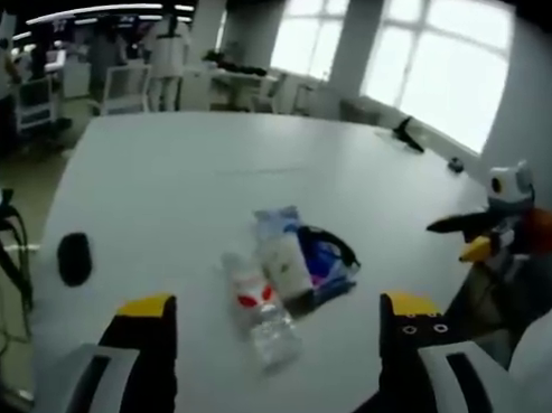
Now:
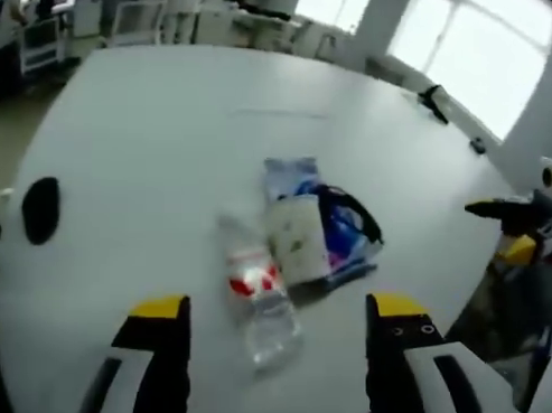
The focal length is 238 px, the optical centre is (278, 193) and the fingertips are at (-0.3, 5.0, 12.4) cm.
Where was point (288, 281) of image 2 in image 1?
[282, 296]
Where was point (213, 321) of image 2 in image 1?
[222, 334]
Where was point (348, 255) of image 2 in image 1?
[327, 275]
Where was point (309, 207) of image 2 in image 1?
[290, 241]
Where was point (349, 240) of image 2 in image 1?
[328, 264]
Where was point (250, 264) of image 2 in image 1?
[251, 285]
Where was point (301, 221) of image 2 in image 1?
[285, 250]
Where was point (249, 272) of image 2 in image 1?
[250, 290]
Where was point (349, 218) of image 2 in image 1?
[330, 250]
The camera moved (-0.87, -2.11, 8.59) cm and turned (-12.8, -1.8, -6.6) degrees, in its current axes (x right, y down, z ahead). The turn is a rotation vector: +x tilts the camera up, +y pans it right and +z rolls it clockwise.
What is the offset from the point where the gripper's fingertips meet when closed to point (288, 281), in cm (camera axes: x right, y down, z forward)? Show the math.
Match in image 1: (282, 296)
Lens distortion: too large to triangulate
Depth by eye ~ 21.9 cm
Right of the camera ~ 0.9 cm
Down from the camera ~ 8.5 cm
Offset = (right, down, depth) - fingertips = (0.9, 8.5, 21.9) - (-0.3, 5.0, 12.4) = (1.2, 3.5, 9.5) cm
Between the fingers? no
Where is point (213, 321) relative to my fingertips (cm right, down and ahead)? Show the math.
Match in image 1: (222, 334)
Lens distortion: too large to triangulate
Depth by eye ~ 21.0 cm
Right of the camera ~ -6.6 cm
Down from the camera ~ 13.0 cm
Offset = (right, down, depth) - fingertips = (-6.6, 13.0, 21.0) - (-0.3, 5.0, 12.4) = (-6.3, 8.0, 8.6) cm
Between the fingers? no
